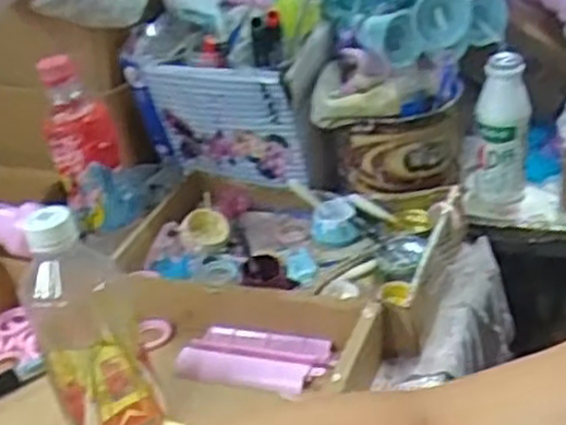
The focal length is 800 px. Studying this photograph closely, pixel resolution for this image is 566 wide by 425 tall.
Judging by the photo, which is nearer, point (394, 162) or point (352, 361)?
point (352, 361)

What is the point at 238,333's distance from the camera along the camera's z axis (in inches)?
26.73

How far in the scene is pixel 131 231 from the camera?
2.580 feet

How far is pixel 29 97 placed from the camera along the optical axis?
864mm

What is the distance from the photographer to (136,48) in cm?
80.4

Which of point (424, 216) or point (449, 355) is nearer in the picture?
point (449, 355)

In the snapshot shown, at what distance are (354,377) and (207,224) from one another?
0.969 ft

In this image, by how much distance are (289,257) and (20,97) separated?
341mm

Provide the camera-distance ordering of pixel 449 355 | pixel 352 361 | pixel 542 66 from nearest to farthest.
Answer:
pixel 352 361 → pixel 449 355 → pixel 542 66

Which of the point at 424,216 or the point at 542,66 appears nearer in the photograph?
the point at 424,216

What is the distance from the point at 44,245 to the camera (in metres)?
0.52

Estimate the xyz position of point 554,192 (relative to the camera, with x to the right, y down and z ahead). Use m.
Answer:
(0.280, -0.020, 0.818)

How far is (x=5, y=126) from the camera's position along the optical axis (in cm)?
91.4

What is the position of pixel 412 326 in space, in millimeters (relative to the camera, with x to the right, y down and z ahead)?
(102, 89, 624)

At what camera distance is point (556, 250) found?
776mm

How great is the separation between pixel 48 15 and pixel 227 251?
0.27 metres

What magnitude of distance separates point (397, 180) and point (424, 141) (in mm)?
46

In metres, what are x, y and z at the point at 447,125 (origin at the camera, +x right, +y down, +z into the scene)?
(0.159, -0.084, 0.774)

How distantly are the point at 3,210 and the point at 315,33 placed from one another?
33.8 cm

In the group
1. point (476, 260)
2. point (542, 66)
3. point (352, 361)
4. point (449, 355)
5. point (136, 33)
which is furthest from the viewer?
point (542, 66)

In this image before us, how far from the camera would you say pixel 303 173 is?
2.675ft

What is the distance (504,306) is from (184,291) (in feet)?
1.02

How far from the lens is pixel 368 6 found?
2.730 feet
